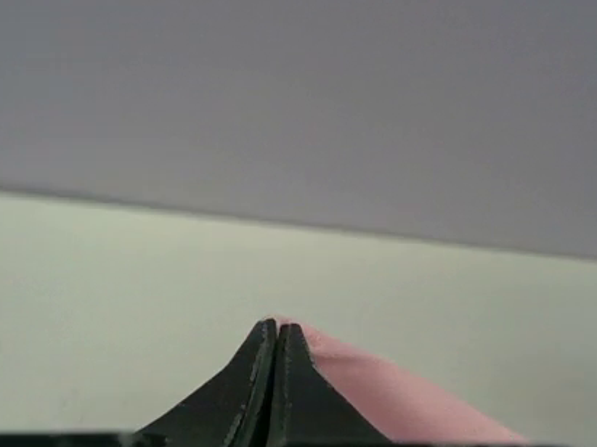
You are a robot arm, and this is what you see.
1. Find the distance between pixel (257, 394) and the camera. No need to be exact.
93 mm
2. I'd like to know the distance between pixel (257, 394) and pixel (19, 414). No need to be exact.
488 mm
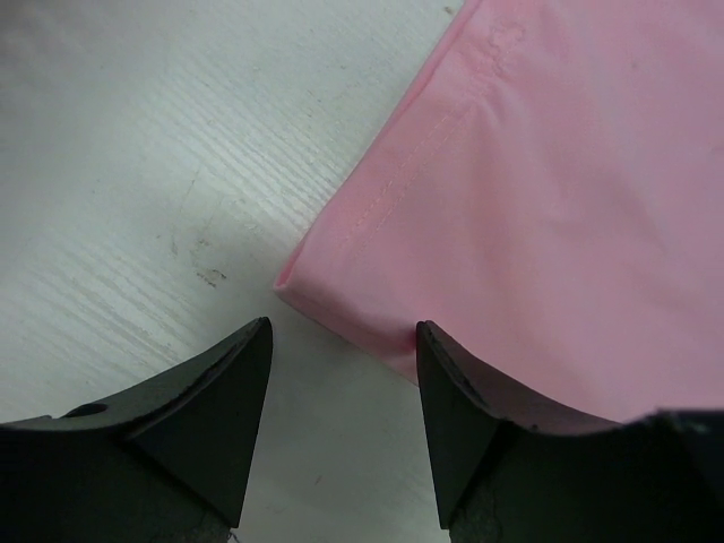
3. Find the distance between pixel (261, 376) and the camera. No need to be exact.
134 mm
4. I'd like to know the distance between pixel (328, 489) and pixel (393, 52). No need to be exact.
163 mm
